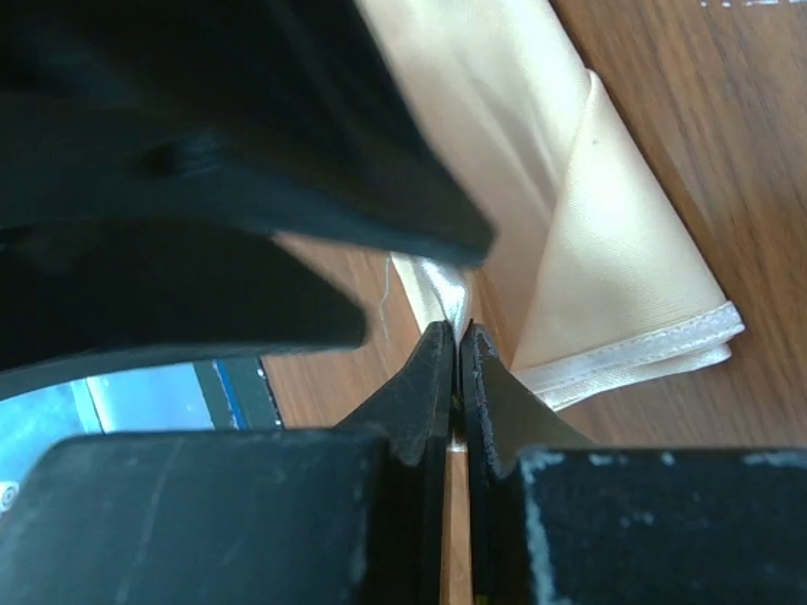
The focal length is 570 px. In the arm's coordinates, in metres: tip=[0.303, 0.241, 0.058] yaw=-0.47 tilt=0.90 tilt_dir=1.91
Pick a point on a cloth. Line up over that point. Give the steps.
Cloth: pixel (626, 272)
Spot straight below the gripper: (546, 295)
Error right in the image ~ 0.025 m
Error up in the image ~ 0.011 m
Image right, in the arm's axes = (cos(yaw), sin(yaw)) = (cos(-0.47), sin(-0.47)) = (0.892, -0.453)
Image up, in the arm's axes = (-sin(yaw), cos(yaw)) = (0.453, 0.892)
Move = error right * image right + error up * image up = 0.025 * (0.892, -0.453) + 0.011 * (0.453, 0.892) = (0.027, -0.002) m
New position = tip + move = (0.303, 0.241) + (0.027, -0.002) = (0.330, 0.239) m
Length of the move = sqrt(0.027**2 + (-0.002)**2) = 0.027 m
Lined up already (within 0.02 m)? 0.027 >= 0.02, so no
